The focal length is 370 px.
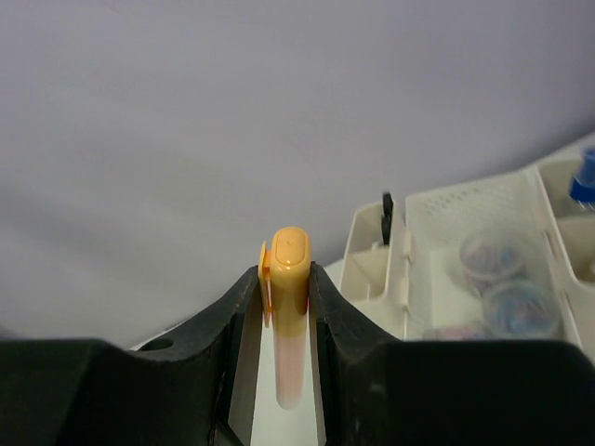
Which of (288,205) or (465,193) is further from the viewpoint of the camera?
(288,205)

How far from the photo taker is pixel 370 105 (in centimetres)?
42.1

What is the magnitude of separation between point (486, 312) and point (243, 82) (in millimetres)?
331

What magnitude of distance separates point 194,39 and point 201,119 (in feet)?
0.265

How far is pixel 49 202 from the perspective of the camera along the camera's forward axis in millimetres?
439

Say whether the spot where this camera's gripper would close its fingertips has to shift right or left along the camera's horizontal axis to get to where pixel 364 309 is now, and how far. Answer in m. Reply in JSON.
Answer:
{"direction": "right", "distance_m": 0.057}

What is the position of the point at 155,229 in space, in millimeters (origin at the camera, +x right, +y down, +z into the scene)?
(-190, 4, 485)

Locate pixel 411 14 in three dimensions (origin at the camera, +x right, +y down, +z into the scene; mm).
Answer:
(113, -214, 368)

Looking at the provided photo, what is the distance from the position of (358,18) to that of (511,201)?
244 millimetres

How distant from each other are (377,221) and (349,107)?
5.48 inches

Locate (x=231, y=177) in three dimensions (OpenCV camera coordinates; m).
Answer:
(-0.083, -0.059, 0.453)

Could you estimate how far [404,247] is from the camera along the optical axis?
13.86 inches

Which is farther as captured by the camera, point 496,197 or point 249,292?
point 496,197

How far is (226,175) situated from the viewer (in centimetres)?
45.0

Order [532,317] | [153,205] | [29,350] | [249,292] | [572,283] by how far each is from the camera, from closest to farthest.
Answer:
[29,350], [249,292], [572,283], [532,317], [153,205]

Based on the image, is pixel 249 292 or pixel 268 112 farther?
pixel 268 112

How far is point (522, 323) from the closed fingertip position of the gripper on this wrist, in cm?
26.6

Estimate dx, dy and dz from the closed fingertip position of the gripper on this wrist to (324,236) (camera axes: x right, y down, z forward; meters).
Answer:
(0.042, -0.004, 0.380)

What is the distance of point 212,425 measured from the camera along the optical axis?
0.069 metres

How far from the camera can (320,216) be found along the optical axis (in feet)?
1.664

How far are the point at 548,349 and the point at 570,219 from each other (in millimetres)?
294

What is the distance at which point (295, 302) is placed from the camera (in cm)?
13.7

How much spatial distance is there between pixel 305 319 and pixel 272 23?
314 mm

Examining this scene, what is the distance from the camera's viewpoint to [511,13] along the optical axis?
1.250 ft

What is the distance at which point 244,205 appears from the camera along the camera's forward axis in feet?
1.575

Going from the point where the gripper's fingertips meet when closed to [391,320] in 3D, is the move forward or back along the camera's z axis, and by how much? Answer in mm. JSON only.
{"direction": "forward", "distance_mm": 151}

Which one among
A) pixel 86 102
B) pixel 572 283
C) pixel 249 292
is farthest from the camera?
pixel 86 102
